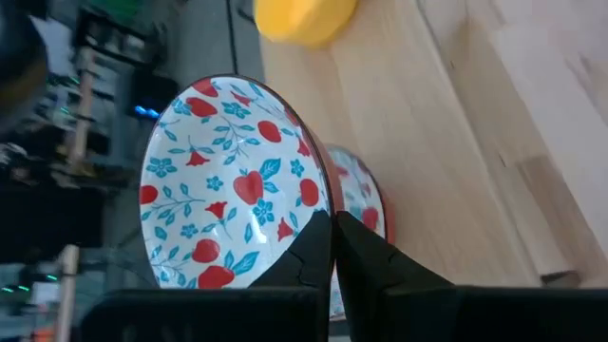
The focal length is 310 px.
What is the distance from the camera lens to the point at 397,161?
24.1cm

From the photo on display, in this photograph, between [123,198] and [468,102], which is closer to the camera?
[468,102]

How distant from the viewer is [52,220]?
2.953 metres

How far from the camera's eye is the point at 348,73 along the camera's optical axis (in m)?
0.294

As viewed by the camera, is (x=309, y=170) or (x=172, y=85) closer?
(x=309, y=170)

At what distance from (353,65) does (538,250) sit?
0.245 meters

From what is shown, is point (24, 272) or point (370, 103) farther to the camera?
point (24, 272)

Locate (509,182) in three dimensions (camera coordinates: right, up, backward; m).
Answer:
(0.207, -0.009, -0.310)

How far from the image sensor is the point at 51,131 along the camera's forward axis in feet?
9.637

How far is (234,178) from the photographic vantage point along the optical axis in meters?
0.162

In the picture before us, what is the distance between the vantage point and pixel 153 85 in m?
3.162

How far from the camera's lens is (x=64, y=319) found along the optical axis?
208.4 centimetres

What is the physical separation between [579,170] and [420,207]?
0.173 m

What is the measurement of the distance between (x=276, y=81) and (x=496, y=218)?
0.283m

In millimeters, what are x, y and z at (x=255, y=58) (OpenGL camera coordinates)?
(-392, 888, -2356)

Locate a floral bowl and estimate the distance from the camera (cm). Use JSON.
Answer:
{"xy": [233, 180], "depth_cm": 16.2}

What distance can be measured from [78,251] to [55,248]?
2.559 ft

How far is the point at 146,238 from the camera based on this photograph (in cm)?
15.5
